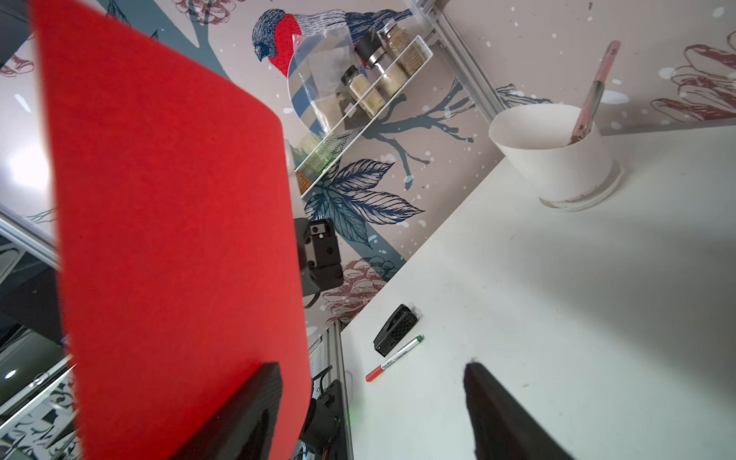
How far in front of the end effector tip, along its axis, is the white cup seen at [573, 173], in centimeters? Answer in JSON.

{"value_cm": 32.3}

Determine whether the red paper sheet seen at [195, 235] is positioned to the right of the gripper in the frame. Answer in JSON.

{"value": false}

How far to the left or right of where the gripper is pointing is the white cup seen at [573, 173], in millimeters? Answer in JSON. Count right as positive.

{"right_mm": 306}

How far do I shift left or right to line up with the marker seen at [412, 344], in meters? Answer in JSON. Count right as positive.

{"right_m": 0.080}

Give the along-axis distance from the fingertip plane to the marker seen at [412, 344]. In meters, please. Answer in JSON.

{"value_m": 0.288}

